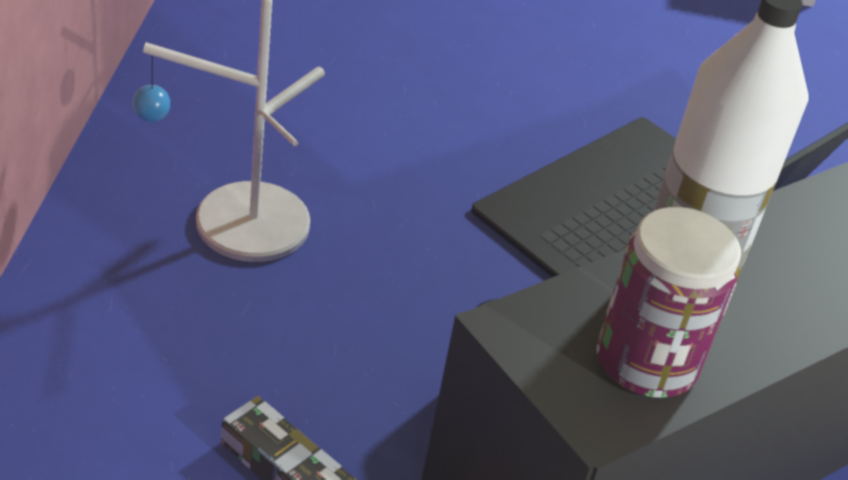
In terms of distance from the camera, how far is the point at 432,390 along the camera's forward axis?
56.06 inches

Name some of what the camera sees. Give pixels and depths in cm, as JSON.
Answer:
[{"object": "ball", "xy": [151, 103], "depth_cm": 145.4}, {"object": "bottle", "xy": [739, 125], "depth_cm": 105.4}]

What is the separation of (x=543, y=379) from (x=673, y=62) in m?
0.929

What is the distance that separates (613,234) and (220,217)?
0.464 meters

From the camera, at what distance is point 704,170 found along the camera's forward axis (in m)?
1.093

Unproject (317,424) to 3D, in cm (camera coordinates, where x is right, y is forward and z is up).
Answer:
(-10.7, 137.0, -18.5)

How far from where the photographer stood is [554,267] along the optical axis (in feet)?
5.158

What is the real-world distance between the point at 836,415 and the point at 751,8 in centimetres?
94.3

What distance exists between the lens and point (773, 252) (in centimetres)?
129.3

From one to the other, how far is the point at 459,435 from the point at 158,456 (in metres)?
0.301

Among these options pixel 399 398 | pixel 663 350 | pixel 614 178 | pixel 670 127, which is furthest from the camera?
pixel 670 127

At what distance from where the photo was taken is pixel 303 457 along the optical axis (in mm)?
1290

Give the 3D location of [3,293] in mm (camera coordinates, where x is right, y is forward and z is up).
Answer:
(-445, 1447, -57)

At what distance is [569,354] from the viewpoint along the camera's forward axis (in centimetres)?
115.8

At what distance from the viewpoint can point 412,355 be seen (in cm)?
145.7

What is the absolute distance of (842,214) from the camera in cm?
135.0

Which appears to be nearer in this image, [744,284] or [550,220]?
[744,284]

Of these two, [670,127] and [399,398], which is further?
[670,127]
